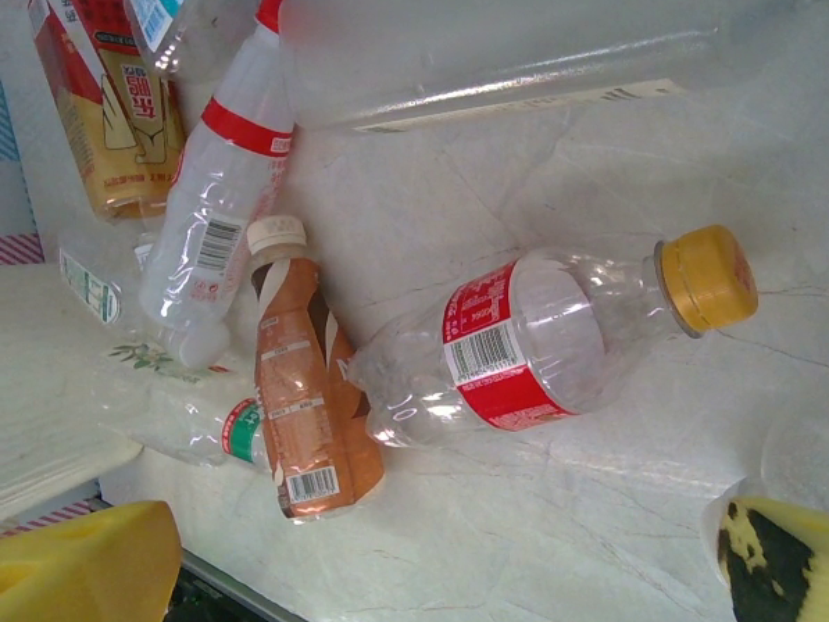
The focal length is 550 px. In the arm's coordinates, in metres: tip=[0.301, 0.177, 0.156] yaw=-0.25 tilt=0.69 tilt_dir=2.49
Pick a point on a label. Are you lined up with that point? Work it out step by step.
Label: at (495, 382)
Where the gripper would land, going straight down: (677, 349)
Error right in the image ≈ -0.043 m
Error up in the image ≈ -0.005 m
Image right, in the arm's axes = (cos(yaw), sin(yaw)) = (cos(-0.25), sin(-0.25)) = (0.969, -0.247)
Image up, in the arm's axes = (-sin(yaw), cos(yaw)) = (0.247, 0.969)
Move = error right * image right + error up * image up = -0.043 * (0.969, -0.247) + (-0.005) * (0.247, 0.969) = (-0.043, 0.006) m
New position = tip + move = (0.301, 0.177) + (-0.043, 0.006) = (0.258, 0.183) m
Distance to move = sqrt((-0.043)^2 + 0.006^2) = 0.043 m
Lined up (within 0.02 m)? 0.043 >= 0.02, so no
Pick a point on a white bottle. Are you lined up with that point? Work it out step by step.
White bottle: at (227, 188)
Where the gripper would land, going straight down: (677, 349)
Error right in the image ≈ -0.225 m
Error up in the image ≈ 0.066 m
Image right, in the arm's axes = (cos(yaw), sin(yaw)) = (cos(-0.25), sin(-0.25)) = (0.969, -0.247)
Image up, in the arm's axes = (-sin(yaw), cos(yaw)) = (0.247, 0.969)
Move = error right * image right + error up * image up = -0.225 * (0.969, -0.247) + 0.066 * (0.247, 0.969) = (-0.202, 0.120) m
New position = tip + move = (0.301, 0.177) + (-0.202, 0.120) = (0.099, 0.297) m
Distance to move = sqrt((-0.202)^2 + 0.120^2) = 0.235 m
Lined up (within 0.02 m)? 0.235 >= 0.02, so no
